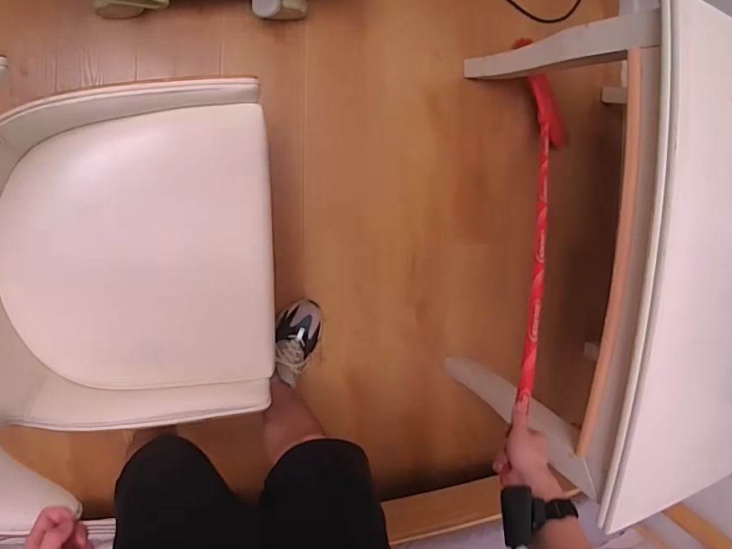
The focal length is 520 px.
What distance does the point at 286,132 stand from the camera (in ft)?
3.867

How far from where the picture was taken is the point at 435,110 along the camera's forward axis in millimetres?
1273

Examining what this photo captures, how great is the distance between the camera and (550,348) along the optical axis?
1571 millimetres

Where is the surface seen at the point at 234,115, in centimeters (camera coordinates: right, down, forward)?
(-19.3, -23.8, 72.2)

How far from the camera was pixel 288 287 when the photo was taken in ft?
4.250

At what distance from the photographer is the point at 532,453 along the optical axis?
60.6 centimetres

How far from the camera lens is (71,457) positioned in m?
1.114

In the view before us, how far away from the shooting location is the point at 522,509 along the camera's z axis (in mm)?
508

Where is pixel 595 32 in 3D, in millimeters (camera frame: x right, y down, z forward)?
(423, -447, 805)

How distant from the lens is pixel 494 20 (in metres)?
1.289

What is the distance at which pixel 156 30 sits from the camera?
1.031 metres

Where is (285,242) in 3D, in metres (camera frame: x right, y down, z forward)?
(-0.197, -0.078, 1.252)

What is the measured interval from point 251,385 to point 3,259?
1.492 ft
